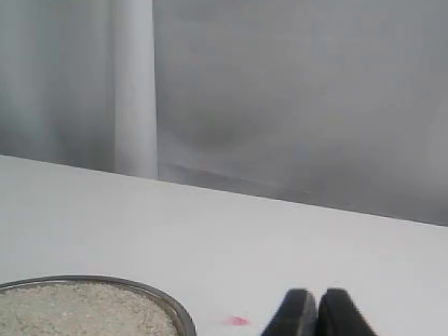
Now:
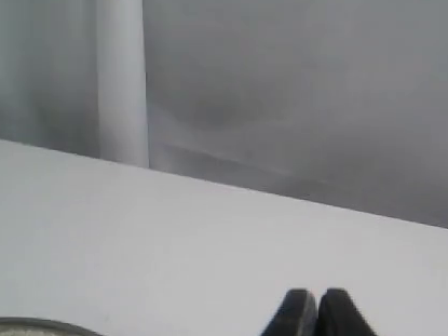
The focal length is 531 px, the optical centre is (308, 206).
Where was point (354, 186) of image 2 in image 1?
[334, 193]
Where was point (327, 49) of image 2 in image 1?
[309, 78]
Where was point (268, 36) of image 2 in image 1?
[259, 68]
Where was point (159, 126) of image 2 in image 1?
[166, 146]
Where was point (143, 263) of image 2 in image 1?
[163, 246]
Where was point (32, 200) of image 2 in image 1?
[67, 203]
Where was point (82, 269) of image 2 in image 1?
[116, 251]
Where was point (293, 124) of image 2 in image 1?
[281, 141]
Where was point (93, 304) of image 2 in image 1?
[128, 273]
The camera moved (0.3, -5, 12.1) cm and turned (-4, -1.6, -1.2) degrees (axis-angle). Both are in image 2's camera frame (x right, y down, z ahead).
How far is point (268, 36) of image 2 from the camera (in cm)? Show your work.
Match in image 1: (259, 68)
Lens distortion: small
Corrected for the turn = (259, 68) rotated by (4, 1.6, 1.2) degrees = (276, 27)
Shift in y = 27 − 36 = -9 px, too small to triangulate
Estimated depth ≈ 63.7 cm
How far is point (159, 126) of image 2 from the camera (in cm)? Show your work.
Match in image 1: (166, 146)
Lens distortion: small
Corrected for the turn = (166, 146) rotated by (4, 1.6, 1.2) degrees = (182, 106)
Shift in x = 182 − 159 = 23 px
Pixels from centre = 182 − 308 = -126 px
Depth = (focal length × move right − pixels from centre × move ahead) / shift = (531 × 0.3 − (-126) × 12.1) / 23 = (159.3 − (-1524.6)) / 23 = 1683.9 / 23 = 73.2 cm
